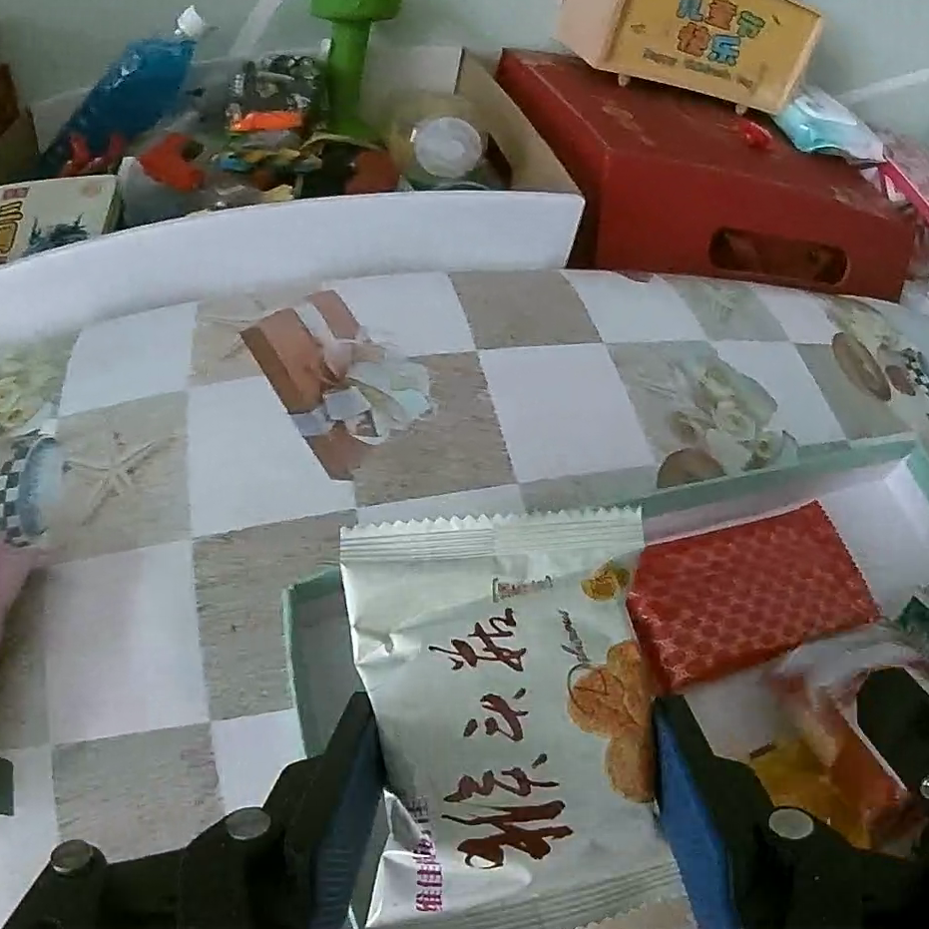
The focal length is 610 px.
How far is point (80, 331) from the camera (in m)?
0.22
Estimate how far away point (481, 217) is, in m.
0.28
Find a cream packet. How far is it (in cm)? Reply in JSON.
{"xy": [502, 669], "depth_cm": 11.2}
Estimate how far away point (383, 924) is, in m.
0.10
